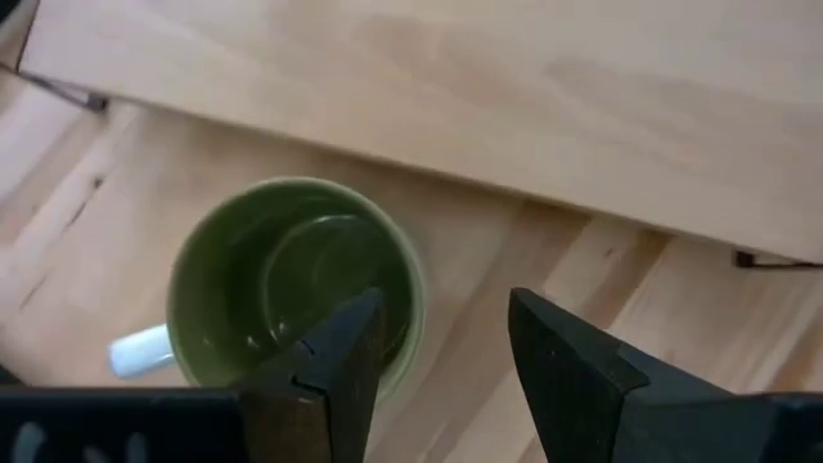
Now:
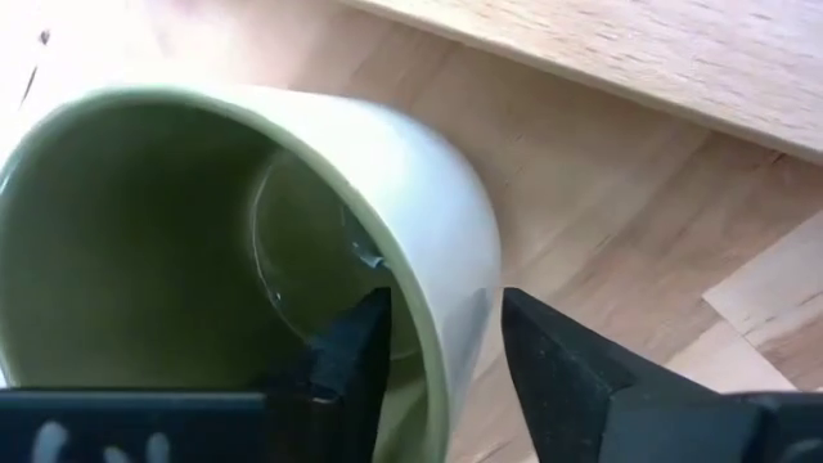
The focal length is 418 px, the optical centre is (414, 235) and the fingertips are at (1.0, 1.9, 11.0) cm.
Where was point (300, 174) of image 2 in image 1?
[301, 239]
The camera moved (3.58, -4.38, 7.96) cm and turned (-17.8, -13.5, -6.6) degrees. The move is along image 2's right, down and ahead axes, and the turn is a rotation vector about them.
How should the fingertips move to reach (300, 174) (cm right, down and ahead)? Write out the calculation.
In image 1: (301, 239)
Lens distortion: small
With the camera's turn undone = (301, 239) rotated by (17.8, 13.5, 6.6) degrees = (408, 99)
Shift in x = 408 - 300 = 108 px
Pixels from centre = 408 - 414 = -6 px
Depth = (focal length * move right - pixels from centre * move ahead) / shift = (418 * 3.58 - (-6) * 7.96) / 108 = (1496.44 - (-47.76)) / 108 = 1544.2 / 108 = 14.3 cm
Right of the camera = (x - centre x) * depth / focal length = (300 - 414) * 14.3 / 418 = -3.9 cm
Down from the camera = (y - centre y) * depth / focal length = (174 - 235) * 14.3 / 418 = -2.1 cm
Offset = (right, down, depth) - fingertips = (-3.9, -2.1, 14.3) - (1.0, 1.9, 11.0) = (-4.9, -4.0, 3.3) cm
Between the fingers? no
